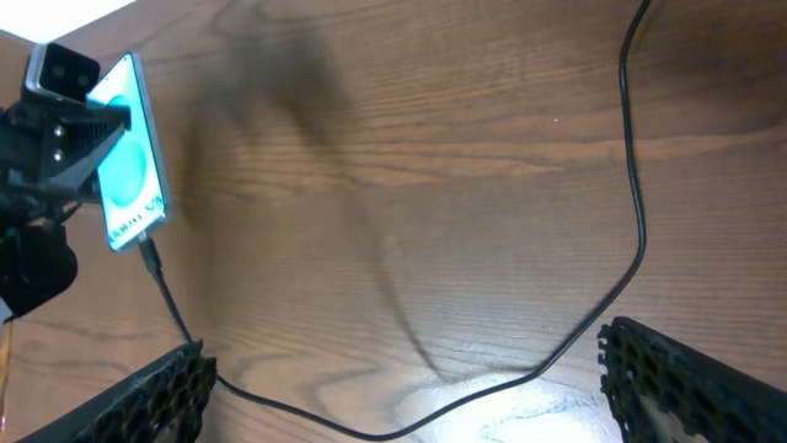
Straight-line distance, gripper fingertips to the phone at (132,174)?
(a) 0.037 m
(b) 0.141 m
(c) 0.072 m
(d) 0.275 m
(d)

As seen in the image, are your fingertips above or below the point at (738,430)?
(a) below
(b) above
(b)

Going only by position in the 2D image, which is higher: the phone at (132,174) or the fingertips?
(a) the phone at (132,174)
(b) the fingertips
(a)

